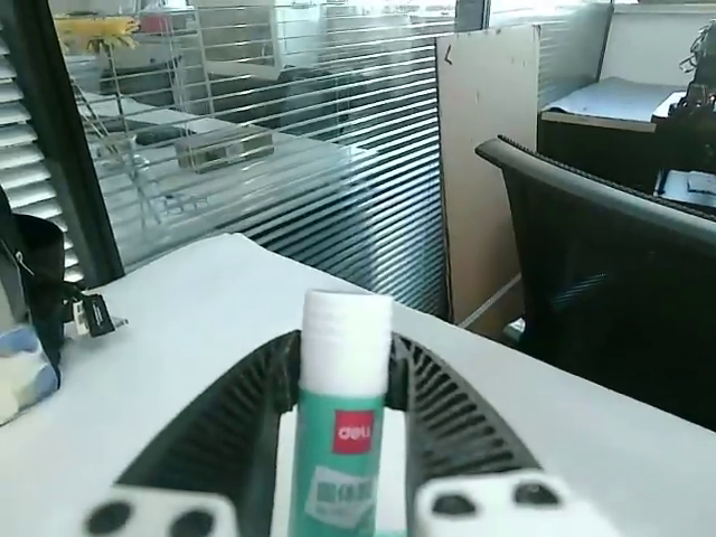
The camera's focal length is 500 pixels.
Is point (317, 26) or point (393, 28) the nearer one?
point (317, 26)
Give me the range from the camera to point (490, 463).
about 8.8 centimeters
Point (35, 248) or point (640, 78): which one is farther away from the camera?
point (640, 78)
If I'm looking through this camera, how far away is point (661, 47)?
about 159.7 centimeters
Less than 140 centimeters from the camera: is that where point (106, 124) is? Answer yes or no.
yes
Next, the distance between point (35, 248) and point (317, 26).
about 53.7 centimeters
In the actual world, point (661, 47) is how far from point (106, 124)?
about 168.3 centimeters
